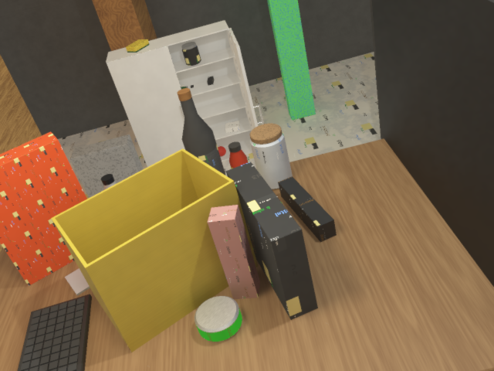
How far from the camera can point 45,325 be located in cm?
101.4

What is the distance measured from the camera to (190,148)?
3.820 feet

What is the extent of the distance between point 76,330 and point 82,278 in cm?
16.7

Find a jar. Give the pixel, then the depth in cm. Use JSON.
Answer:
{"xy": [270, 154], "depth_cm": 119.2}

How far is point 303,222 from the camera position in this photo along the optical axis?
1.123m

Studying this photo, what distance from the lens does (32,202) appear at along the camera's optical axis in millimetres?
1087

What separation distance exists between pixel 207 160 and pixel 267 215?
1.186ft

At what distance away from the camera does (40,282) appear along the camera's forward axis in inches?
45.60

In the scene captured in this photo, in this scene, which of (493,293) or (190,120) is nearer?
(493,293)

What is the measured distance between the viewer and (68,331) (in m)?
0.984

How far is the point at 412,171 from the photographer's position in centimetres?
116.2

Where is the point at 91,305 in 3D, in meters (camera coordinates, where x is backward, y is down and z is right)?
(-1.056, 0.255, -0.330)

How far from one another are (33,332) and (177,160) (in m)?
0.453

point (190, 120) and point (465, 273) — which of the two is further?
point (190, 120)

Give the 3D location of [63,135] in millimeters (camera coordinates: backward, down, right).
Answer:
(-3736, -374, -1376)

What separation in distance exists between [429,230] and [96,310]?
70.8 cm

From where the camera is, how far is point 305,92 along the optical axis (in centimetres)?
307.0

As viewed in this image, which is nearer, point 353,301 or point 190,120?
point 353,301
